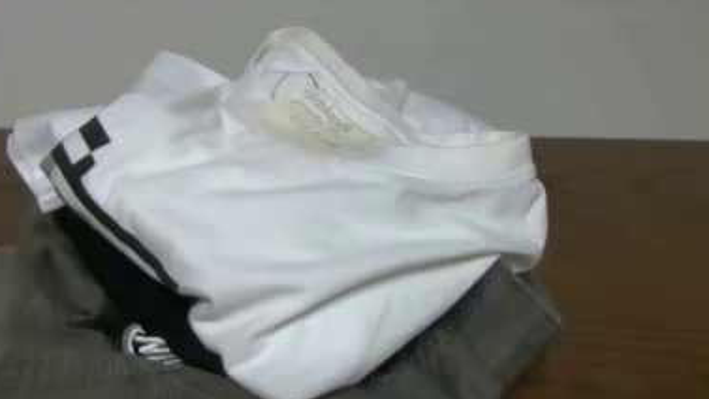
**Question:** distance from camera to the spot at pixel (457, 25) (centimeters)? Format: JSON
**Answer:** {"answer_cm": 57.0}

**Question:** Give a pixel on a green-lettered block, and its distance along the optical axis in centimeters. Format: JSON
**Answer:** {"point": null, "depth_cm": null}

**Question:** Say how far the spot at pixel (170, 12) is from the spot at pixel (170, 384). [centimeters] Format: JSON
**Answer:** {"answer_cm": 41.5}

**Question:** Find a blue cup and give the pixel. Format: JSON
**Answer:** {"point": null}

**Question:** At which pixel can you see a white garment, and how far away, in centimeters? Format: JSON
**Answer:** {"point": [333, 232], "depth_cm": 26.3}

